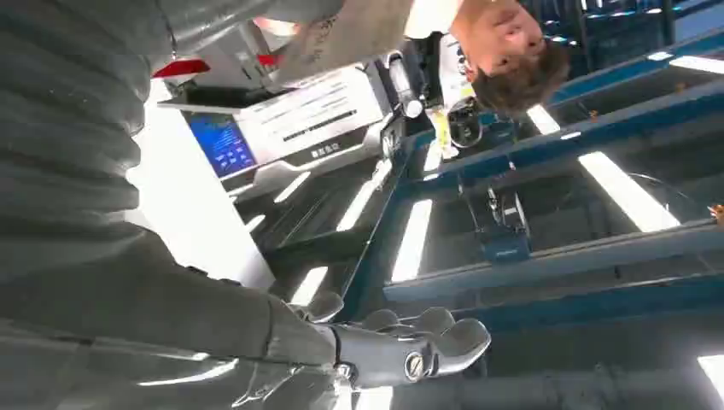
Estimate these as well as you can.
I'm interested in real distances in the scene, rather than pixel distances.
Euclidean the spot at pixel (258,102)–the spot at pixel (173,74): 0.30 meters
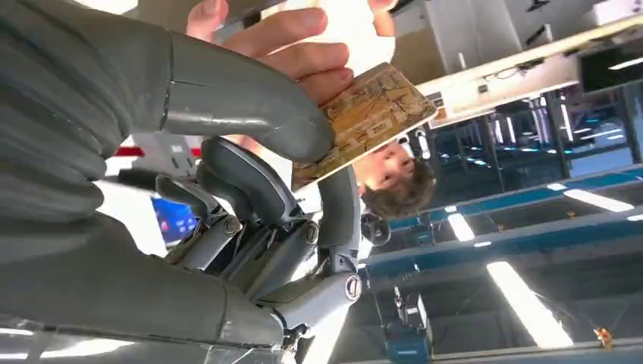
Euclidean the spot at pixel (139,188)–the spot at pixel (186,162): 0.24 meters
